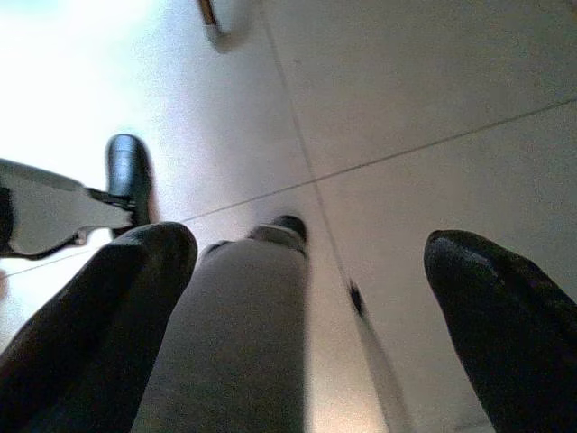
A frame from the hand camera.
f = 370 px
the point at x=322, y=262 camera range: 60.0 centimeters
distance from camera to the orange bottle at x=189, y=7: can't see any orange bottle
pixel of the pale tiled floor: x=432, y=107
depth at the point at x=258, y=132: 58.2 centimeters
